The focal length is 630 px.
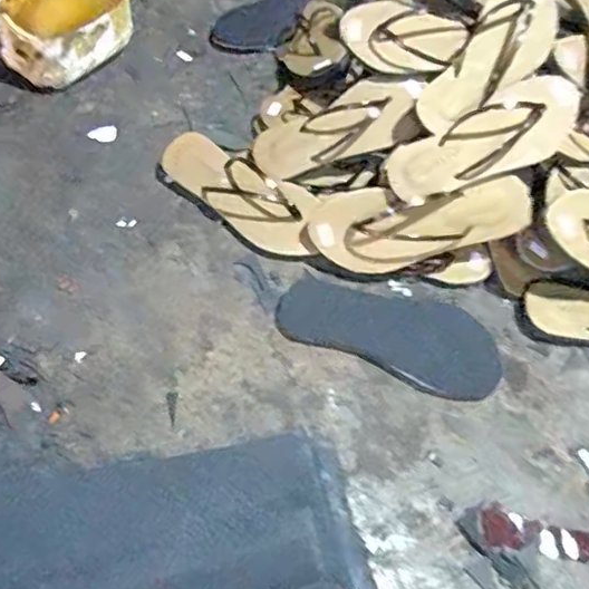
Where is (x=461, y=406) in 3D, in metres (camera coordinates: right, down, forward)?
(0.181, 0.122, 0.692)

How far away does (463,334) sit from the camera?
73.8 centimetres

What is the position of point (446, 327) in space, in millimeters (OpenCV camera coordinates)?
(177, 39, 742)

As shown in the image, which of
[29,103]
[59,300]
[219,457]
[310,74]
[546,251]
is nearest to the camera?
[219,457]

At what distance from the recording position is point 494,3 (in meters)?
0.80

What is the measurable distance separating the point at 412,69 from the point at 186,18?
0.44 meters

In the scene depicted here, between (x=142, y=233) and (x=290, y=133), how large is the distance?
239 millimetres

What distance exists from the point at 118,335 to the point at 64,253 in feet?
0.43

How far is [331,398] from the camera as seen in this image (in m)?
0.68

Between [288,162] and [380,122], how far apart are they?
0.13 m

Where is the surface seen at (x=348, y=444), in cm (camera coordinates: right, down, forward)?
(5.5, 15.5, 64.9)

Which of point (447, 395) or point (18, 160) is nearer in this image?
point (447, 395)

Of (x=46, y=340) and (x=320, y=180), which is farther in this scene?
(x=320, y=180)

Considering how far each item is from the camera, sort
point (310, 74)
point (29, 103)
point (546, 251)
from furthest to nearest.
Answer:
point (310, 74) → point (29, 103) → point (546, 251)

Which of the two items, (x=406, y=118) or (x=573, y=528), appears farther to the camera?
(x=406, y=118)

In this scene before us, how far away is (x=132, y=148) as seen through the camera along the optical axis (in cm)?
83.2

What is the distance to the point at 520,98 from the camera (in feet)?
2.35

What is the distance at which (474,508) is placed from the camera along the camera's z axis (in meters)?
0.63

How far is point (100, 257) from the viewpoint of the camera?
28.72 inches

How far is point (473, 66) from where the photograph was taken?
780mm

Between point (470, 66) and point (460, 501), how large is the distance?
1.669 ft

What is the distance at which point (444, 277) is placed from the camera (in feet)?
2.56

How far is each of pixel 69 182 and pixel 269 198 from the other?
259 mm
